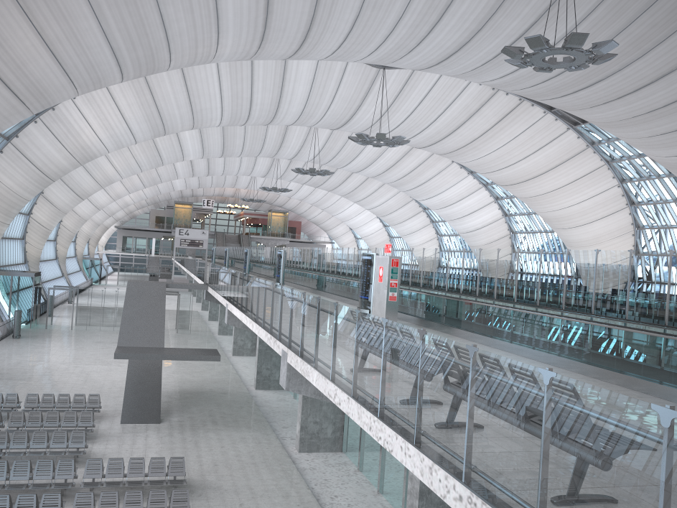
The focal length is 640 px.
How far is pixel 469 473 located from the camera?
4.79 metres

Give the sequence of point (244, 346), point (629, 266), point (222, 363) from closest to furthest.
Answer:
point (629, 266)
point (222, 363)
point (244, 346)

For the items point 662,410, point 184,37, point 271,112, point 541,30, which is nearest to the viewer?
point 662,410

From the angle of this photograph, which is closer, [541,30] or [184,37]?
[184,37]

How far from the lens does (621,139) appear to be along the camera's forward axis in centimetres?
4055

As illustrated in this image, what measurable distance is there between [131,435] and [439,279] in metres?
12.0

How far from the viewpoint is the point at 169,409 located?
2607 centimetres

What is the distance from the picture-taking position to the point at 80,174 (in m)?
57.7

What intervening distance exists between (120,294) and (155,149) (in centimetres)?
1704

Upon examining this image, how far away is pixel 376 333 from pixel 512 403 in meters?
2.78

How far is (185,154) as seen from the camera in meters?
62.2

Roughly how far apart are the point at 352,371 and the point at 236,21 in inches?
855

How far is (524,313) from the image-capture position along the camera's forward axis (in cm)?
1264

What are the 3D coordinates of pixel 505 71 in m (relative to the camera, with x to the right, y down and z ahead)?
(8.54, -9.35, 32.73)

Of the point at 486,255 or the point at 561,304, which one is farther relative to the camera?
the point at 486,255

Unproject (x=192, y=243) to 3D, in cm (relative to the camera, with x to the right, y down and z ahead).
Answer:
(-701, -51, 3043)

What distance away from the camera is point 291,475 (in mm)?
19241

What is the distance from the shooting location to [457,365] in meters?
5.09

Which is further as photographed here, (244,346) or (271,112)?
(271,112)

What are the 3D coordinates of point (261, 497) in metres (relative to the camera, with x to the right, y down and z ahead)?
(-2.09, 6.64, 17.33)

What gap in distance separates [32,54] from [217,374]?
18.1m

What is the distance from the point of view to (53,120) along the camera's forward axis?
38.6m

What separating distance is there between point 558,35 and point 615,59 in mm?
3405
